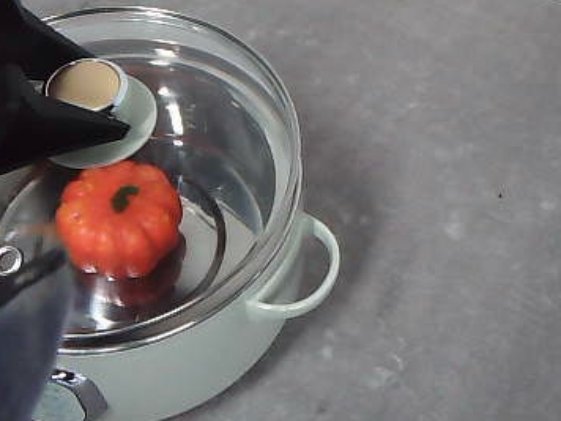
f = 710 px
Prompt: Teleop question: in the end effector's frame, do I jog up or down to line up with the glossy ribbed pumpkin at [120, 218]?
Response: You'd move down.

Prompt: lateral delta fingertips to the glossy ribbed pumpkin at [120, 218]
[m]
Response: Best guess: 0.128 m left.

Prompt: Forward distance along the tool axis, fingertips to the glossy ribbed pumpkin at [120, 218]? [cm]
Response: 29.0 cm in the pointing direction.

